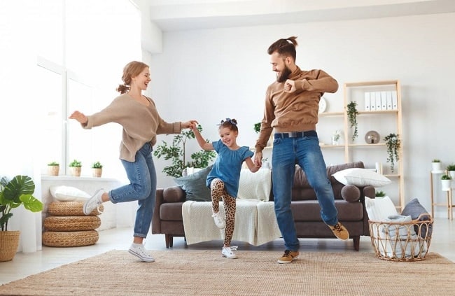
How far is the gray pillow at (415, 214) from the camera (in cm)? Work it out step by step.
Opposite edges: (407, 203), (431, 235)
Real size ≈ 28.8 cm
Size in the image = √((431 − 407)² + (235 − 203)²) = 40 px
Focal length ≈ 520 px
Depth = focal length × real size ÷ size in the image = 520 × 28.8 ÷ 40 = 374.4 cm
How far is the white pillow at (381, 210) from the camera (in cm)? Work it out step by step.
Opposite edges: (365, 209), (396, 209)
Real size ≈ 22.3 cm
Size in the image = 396 − 365 = 31 px
Depth = focal length × real size ÷ size in the image = 520 × 22.3 ÷ 31 = 374.1 cm
